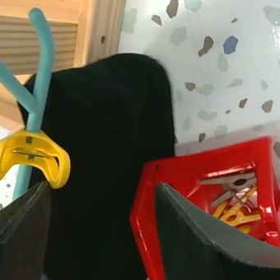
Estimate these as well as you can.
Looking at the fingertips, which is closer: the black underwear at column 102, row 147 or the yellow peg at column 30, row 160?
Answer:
The yellow peg, it's closer.
